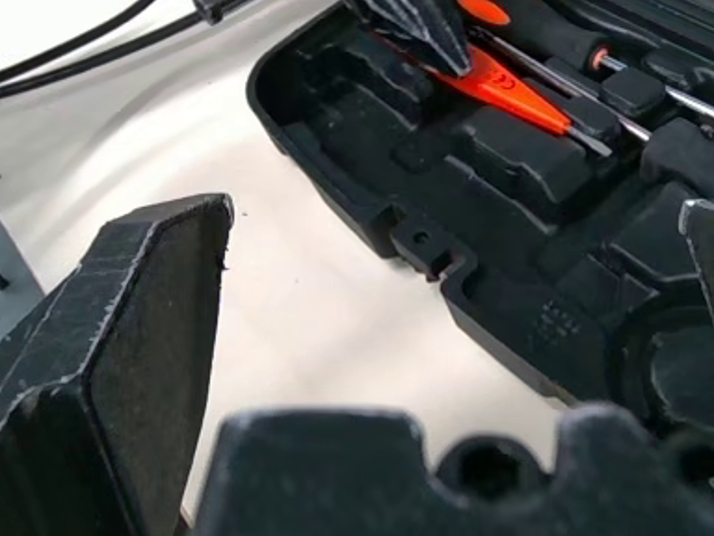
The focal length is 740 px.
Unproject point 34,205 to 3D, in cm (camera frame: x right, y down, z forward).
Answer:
(-13.4, -2.7, 31.7)

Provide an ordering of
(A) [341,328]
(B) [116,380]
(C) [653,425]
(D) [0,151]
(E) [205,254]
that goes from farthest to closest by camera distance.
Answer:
1. (D) [0,151]
2. (A) [341,328]
3. (C) [653,425]
4. (E) [205,254]
5. (B) [116,380]

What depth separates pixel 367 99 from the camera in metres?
0.30

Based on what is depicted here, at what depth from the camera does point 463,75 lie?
266 mm

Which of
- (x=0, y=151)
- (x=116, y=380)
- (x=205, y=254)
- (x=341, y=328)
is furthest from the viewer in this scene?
(x=0, y=151)

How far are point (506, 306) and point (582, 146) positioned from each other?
6.9 centimetres

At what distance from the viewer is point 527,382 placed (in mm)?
218

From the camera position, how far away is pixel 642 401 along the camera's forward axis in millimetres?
196

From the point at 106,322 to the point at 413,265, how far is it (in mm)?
178

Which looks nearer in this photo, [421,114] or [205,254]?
[205,254]

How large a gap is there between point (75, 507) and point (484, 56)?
247 millimetres

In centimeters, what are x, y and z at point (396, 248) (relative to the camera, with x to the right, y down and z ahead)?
(1.3, -0.7, 24.1)

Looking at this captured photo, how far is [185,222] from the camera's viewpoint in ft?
0.28

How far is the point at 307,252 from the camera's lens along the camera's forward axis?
270 millimetres

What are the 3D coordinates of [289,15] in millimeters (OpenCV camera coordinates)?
(-33, -123, 355)

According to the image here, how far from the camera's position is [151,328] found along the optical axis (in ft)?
0.23

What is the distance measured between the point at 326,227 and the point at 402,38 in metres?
0.07

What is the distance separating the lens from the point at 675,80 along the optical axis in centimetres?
25.2

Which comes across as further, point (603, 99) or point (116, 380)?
point (603, 99)

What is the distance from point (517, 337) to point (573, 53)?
0.406ft

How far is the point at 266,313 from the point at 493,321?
8.2cm

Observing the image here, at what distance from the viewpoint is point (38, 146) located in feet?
1.11

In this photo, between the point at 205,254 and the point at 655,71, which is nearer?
the point at 205,254
